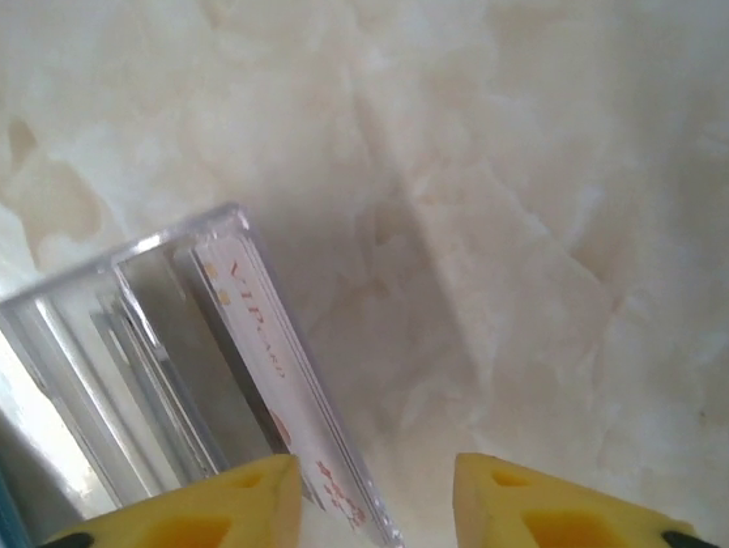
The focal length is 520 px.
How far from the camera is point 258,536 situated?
6.4 cm

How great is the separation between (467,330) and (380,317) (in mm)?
33

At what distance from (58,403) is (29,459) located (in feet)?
0.073

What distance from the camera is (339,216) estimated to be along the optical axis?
0.582ft

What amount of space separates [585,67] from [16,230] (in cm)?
19.9

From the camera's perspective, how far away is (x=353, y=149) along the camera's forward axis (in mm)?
175

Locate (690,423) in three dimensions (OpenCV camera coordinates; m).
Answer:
(0.140, 0.064, 0.214)

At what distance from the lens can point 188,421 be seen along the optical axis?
180 mm

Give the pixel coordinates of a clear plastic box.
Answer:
(99, 344)

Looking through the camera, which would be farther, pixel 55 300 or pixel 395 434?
pixel 395 434

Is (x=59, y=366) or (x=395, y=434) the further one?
(x=395, y=434)

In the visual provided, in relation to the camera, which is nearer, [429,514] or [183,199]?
[183,199]

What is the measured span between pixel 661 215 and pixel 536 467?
0.366 feet

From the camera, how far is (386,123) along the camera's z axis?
17.5 centimetres

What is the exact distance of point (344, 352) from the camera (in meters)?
0.185

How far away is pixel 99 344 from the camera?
6.75 inches

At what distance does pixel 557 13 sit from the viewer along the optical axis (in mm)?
178

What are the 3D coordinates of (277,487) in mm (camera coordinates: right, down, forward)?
(-13, 32, 76)
